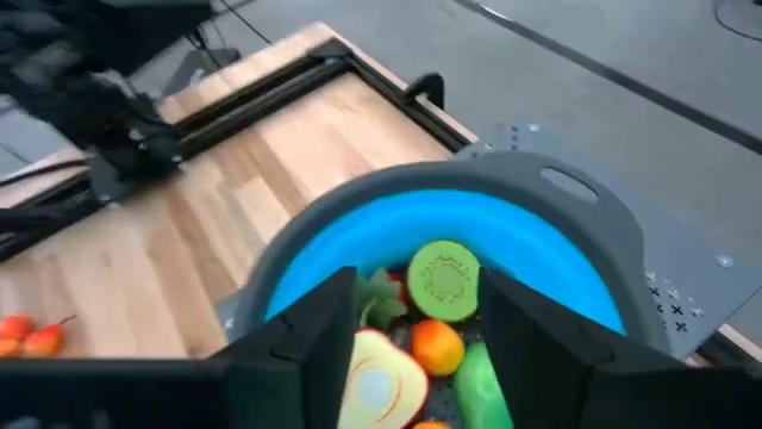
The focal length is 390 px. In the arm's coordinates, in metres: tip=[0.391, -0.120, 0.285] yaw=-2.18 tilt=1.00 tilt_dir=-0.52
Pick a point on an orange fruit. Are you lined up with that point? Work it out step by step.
Orange fruit: pixel (437, 341)
Spot straight below the gripper: (433, 394)
Gap right in the picture ≈ 0.004 m
Gap up in the picture ≈ 0.025 m
Picture right, in the arm's axes = (cos(yaw), sin(yaw)) = (cos(-2.18), sin(-2.18)) = (-0.572, -0.820)
Picture up, in the arm's axes = (-sin(yaw), cos(yaw)) = (0.820, -0.572)
Move = gap right × picture right + gap up × picture up = 0.004 × (-0.572, -0.820) + 0.025 × (0.820, -0.572) = (0.018, -0.018) m
Goal = tip + move = (0.391, -0.120) + (0.018, -0.018) = (0.409, -0.138) m
Length of the move = √(0.018² + (-0.018)²) = 0.025 m
Lined up (within 0.02 m)? 0.025 ≥ 0.02, so no
